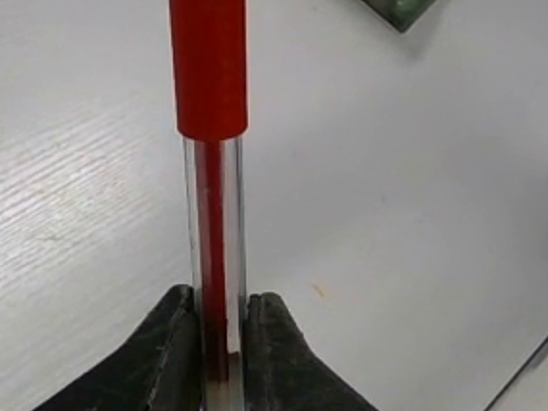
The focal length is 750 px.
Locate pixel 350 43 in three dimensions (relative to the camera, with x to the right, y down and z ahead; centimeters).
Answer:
(5.6, -11.8, 55.2)

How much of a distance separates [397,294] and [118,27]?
0.240 m

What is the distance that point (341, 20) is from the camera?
558 millimetres

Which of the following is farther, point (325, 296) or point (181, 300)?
point (325, 296)

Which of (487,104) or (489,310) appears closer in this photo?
(489,310)

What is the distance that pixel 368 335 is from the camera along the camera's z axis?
44.9 centimetres

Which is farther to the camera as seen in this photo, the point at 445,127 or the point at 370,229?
the point at 445,127

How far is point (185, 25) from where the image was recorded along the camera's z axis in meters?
0.103

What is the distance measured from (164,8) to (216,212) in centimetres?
39.7

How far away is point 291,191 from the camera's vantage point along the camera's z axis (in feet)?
1.540

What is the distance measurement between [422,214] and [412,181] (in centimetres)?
2.4

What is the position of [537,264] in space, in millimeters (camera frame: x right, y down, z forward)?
(187, 42, 536)

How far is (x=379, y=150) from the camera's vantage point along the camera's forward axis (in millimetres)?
517

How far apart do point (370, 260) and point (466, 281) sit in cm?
7.4

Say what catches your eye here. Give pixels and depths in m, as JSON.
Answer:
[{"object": "red pen", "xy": [206, 39], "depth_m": 0.103}]

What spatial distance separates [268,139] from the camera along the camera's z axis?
48.0 centimetres

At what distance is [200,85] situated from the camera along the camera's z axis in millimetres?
107

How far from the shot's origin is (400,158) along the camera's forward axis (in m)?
0.523
